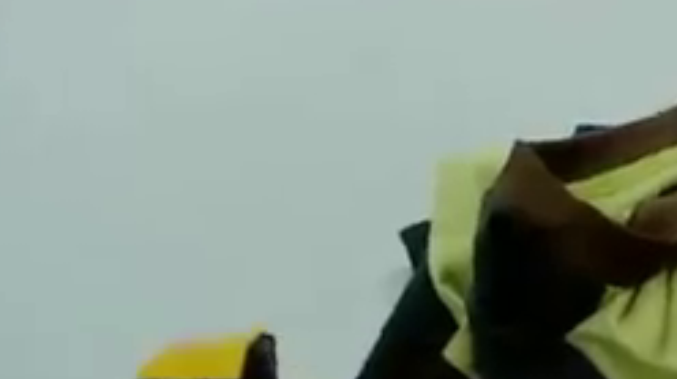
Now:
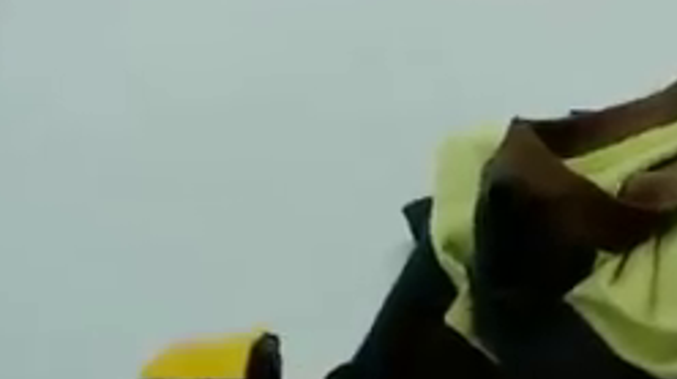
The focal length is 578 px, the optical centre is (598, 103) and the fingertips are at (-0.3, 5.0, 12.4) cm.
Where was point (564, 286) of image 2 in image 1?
[567, 324]
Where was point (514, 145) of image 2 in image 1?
[516, 171]
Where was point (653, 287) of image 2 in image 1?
[665, 323]
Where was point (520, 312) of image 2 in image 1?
[520, 350]
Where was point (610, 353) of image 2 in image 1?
out of view
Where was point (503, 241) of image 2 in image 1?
[503, 273]
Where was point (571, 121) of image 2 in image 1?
[577, 141]
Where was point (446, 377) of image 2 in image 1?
out of view
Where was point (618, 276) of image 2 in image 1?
[627, 312]
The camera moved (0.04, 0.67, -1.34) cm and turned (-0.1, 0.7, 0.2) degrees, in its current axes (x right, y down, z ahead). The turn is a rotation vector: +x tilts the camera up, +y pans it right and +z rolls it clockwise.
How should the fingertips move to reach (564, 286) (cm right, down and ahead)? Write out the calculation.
Match in image 1: (567, 324)
Lens distortion: too large to triangulate
Depth ≈ 18.0 cm
Right of the camera ≈ -1.1 cm
Down from the camera ≈ 5.9 cm
From the fingertips = (right, down, depth) - fingertips = (-1.1, 5.9, 18.0) - (-0.3, 5.0, 12.4) = (-0.8, 0.9, 5.6) cm
If I closed now, would that point be between the fingertips? no
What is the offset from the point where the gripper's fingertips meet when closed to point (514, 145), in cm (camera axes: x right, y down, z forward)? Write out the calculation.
Match in image 1: (516, 171)
Lens distortion: small
Corrected for the turn = (516, 171) rotated by (0.1, -0.7, -0.2) degrees = (509, 170)
Parallax in y = 170 - 145 = 25 px
Pixels from centre = 170 - 103 = 67 px
Depth = (focal length × move down - pixels from centre × move ahead) / parallax = (578 × 0.67 - 67 × (-1.34)) / 25 = (387.26 - (-89.78)) / 25 = 477.04 / 25 = 19.1 cm
Right of the camera = (x - centre x) × depth / focal length = (514 - 598) × 19.1 / 578 = -2.8 cm
Down from the camera = (y - centre y) × depth / focal length = (145 - 103) × 19.1 / 578 = 1.4 cm
From the fingertips = (right, down, depth) - fingertips = (-2.8, 1.4, 19.1) - (-0.3, 5.0, 12.4) = (-2.5, -3.6, 6.7) cm
If I closed now, would that point be between the fingertips? no
